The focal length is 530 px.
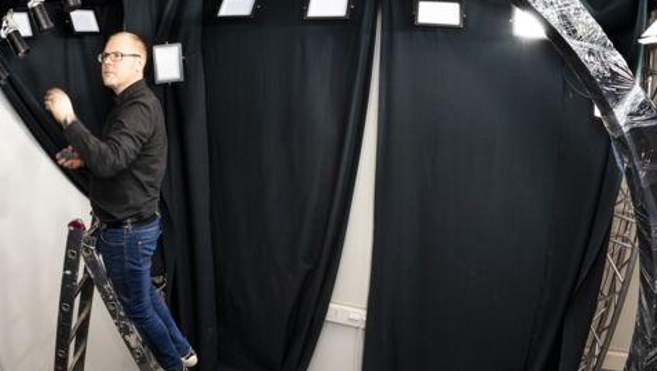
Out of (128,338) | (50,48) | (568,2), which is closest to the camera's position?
(568,2)

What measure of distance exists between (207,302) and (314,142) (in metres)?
1.37

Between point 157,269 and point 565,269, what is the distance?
2511 mm

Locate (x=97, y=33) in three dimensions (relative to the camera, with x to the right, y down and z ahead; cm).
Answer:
(-147, -96, 322)

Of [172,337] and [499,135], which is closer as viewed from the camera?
[172,337]

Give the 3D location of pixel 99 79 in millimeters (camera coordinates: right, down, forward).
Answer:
(-1455, -674, 3235)

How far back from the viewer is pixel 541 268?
126 inches

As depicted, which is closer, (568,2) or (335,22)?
(568,2)

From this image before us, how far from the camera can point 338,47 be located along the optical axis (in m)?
3.28

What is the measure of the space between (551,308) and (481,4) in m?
1.77

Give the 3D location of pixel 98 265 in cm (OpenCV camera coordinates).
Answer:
(-89, 31, 200)

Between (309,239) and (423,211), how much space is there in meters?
0.76

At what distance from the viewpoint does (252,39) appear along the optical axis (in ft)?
11.2

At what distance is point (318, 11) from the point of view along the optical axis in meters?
3.18

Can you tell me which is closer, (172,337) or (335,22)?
(172,337)

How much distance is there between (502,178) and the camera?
10.5 feet

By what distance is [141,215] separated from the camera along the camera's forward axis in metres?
2.33

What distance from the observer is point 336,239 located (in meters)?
3.50

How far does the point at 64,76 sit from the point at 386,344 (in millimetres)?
2640

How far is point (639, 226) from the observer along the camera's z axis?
70.8 inches

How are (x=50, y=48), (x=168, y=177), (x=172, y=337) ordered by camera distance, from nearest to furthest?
(x=172, y=337) → (x=50, y=48) → (x=168, y=177)

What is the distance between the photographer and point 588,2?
105 inches

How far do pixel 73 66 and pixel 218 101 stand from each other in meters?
0.94
